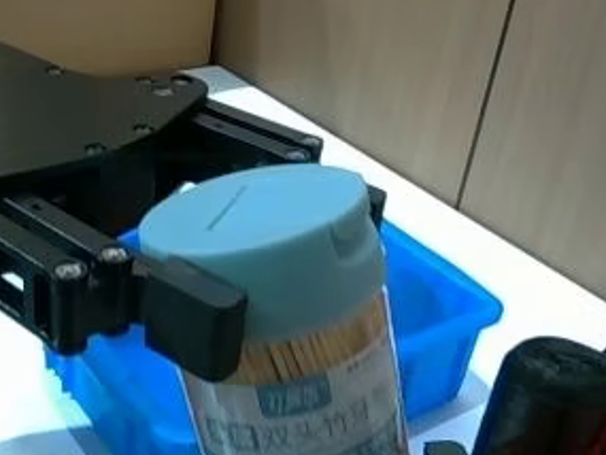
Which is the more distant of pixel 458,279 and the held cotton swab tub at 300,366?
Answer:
Pixel 458,279, I'd say.
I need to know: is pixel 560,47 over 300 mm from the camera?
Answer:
Yep
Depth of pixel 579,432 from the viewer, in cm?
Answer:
31.1 cm or so.
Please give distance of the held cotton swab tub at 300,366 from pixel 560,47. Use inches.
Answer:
About 21.9 in, straight-line.
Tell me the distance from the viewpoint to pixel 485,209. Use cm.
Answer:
The camera is 74.7 cm from pixel 485,209.
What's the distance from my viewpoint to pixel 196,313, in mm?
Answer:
Roughly 152 mm.
